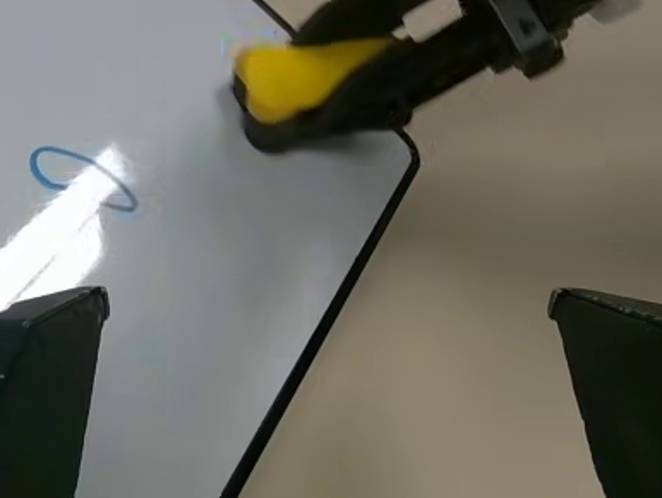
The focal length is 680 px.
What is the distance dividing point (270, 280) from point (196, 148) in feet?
0.17

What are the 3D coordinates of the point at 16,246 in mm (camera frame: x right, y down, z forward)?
(-85, -1, 176)

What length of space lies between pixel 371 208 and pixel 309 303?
0.186ft

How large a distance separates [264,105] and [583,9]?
10.7 centimetres

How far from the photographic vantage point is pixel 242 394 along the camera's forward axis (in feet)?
0.64

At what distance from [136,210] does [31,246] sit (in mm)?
35

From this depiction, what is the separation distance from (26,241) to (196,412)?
0.218 ft

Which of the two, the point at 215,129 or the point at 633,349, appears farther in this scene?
the point at 215,129

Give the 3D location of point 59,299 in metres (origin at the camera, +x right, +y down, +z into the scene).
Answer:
(-0.037, 0.007, 0.089)

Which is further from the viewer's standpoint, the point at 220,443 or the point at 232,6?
the point at 232,6

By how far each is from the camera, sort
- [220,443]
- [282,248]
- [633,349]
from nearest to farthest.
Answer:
[633,349]
[220,443]
[282,248]

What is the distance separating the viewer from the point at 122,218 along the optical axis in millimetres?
199

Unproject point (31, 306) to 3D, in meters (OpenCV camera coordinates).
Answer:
(-0.039, 0.007, 0.084)

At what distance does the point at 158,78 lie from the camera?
0.23m

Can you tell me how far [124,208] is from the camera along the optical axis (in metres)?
0.20

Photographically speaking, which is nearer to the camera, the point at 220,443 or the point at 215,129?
the point at 220,443

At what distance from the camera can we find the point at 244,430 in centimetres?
19.0

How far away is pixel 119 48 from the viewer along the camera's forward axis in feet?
0.76

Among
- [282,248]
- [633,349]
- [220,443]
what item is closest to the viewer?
[633,349]

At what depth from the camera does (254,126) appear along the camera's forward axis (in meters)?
0.24

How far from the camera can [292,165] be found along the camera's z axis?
251mm

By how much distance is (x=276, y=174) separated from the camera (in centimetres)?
24.4

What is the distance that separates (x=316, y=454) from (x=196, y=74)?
141 mm
